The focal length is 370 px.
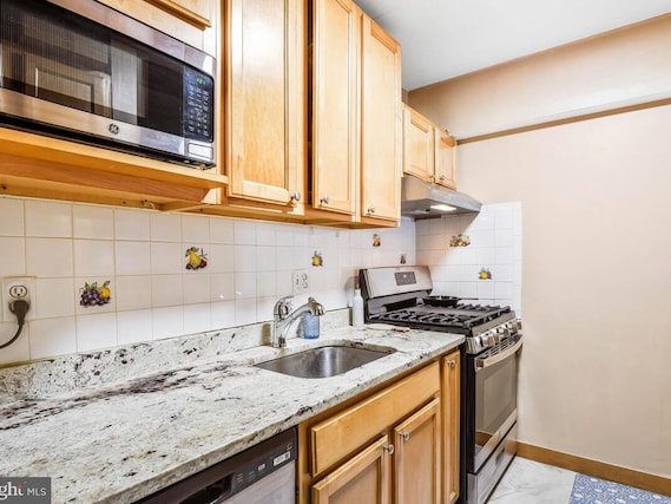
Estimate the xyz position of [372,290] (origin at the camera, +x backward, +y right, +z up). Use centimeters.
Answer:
(-218, 22, -23)

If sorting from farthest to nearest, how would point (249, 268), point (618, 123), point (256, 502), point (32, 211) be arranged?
point (618, 123)
point (249, 268)
point (32, 211)
point (256, 502)

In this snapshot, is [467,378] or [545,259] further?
[545,259]

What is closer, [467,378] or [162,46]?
[162,46]

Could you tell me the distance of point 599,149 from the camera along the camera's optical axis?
2.14 metres

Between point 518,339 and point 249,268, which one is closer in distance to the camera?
point 249,268

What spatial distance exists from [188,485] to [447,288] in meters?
2.27

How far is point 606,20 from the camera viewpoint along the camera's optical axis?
190 cm

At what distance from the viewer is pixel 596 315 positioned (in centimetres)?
215

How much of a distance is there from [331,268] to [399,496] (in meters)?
1.09

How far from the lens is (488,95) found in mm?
2440

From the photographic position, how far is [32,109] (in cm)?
72

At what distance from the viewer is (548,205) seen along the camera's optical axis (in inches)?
90.9

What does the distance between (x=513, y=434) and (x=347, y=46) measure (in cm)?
242

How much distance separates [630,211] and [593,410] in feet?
3.85

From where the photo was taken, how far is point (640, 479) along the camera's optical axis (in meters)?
2.03

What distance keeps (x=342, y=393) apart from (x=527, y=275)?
5.90 feet

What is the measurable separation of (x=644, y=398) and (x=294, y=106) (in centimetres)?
239

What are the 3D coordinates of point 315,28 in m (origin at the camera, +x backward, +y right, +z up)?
(-1.46, -0.08, 0.87)

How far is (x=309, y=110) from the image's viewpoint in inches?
58.5

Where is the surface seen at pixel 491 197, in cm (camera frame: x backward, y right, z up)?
(-253, 107, 37)

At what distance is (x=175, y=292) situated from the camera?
1.37 meters

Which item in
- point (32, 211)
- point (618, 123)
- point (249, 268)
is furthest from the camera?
point (618, 123)
